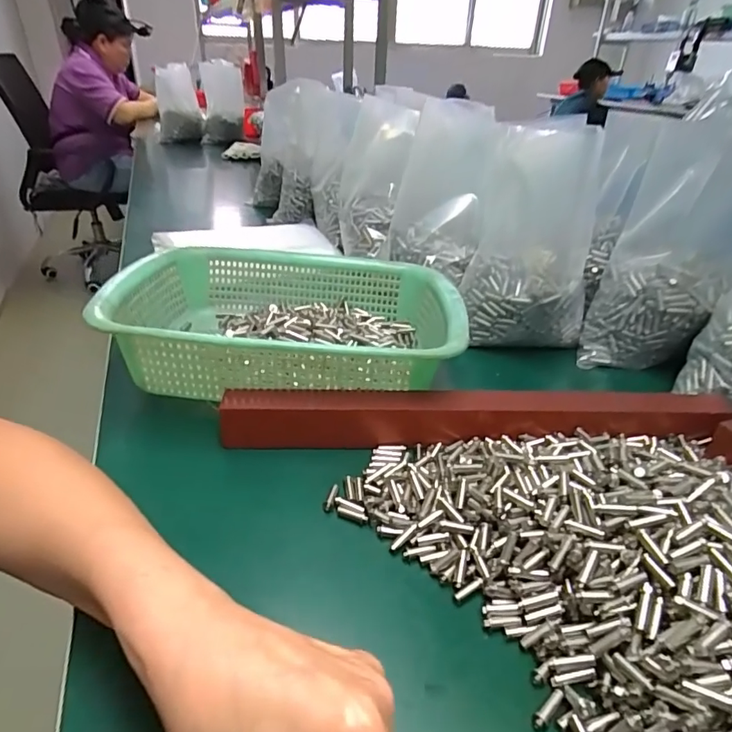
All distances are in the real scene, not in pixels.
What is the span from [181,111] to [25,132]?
94.2cm

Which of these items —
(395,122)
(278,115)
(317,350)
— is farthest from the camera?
(278,115)

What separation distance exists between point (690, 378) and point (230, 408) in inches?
15.69

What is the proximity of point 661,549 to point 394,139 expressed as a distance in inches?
25.05

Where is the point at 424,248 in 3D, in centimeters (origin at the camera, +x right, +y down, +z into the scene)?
(6.7, -13.6, 57.6)

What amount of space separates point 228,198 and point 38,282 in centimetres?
146.9

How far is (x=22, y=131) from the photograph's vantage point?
2010 mm

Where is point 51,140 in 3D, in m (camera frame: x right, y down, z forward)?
(-1.274, -0.915, 2.013)

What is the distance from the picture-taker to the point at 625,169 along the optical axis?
535 mm

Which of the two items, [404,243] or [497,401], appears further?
[404,243]

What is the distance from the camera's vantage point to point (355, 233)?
2.297ft

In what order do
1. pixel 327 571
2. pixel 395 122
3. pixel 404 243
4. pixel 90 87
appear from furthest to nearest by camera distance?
1. pixel 90 87
2. pixel 395 122
3. pixel 404 243
4. pixel 327 571

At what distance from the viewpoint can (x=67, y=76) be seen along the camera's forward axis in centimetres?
198.2

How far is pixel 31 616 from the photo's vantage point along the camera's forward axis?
430 millimetres

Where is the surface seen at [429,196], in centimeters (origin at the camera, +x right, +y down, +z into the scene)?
(8.3, -22.1, 64.9)

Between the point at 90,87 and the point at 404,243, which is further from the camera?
the point at 90,87

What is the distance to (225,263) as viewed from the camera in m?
0.54

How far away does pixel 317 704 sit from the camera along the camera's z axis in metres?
0.17

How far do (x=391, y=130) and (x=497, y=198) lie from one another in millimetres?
255

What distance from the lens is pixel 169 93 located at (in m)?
1.51

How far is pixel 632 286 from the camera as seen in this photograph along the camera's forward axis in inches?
19.32

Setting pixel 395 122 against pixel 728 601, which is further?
pixel 395 122

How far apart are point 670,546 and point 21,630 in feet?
1.64
